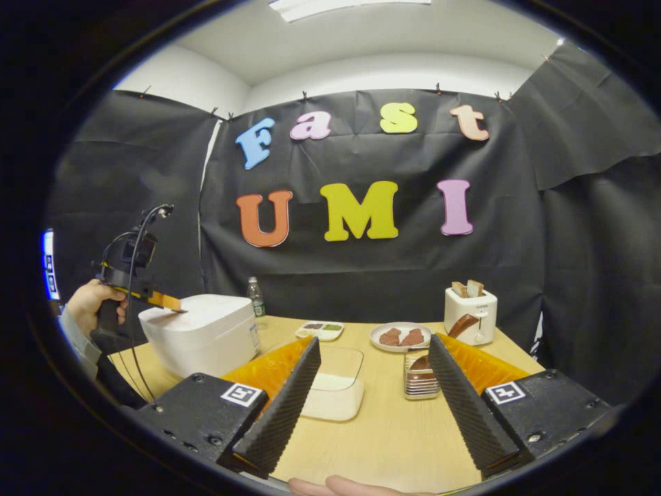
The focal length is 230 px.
> Find the distance between the rice cooker at pixel column 202, row 337 and the camera. No need to be exact.
370 mm
> Where along the depth axis is the spot at column 527, row 284, counting from the camera? No need to be exact.
753 mm
> Estimate how far from the lens the spot at column 222, row 138 is. No need to be exact.
1205 mm
> Which one is less deep in the scene, the spot at column 394, row 273 or the spot at column 486, row 383?
the spot at column 486, row 383
> Estimate the true distance between the spot at column 301, row 222 and the rice cooker at pixel column 202, row 337. No need to be exact.
799 mm
> How much distance separates the camera from the spot at column 252, row 273? No need to be exact.
1127 mm
> Need depth of the spot at column 301, row 222 from the camera. No need to be exact.
1079 mm
